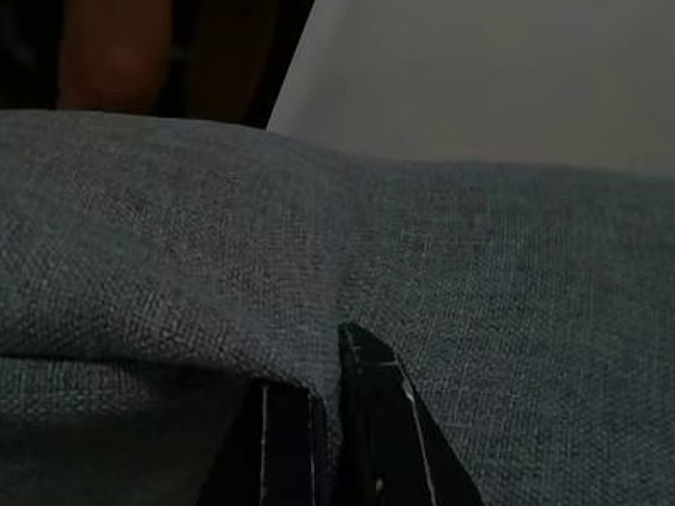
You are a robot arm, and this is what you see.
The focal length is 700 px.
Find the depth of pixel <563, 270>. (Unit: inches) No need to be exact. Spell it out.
Five inches.
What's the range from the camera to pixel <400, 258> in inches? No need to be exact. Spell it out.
Five inches.
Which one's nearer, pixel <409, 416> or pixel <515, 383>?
Pixel <409, 416>.
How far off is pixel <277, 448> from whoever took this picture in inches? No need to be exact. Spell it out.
Three inches.
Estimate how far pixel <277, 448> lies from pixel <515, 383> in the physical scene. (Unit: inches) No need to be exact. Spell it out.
Two inches.
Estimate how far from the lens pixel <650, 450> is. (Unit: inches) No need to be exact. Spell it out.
Four inches.
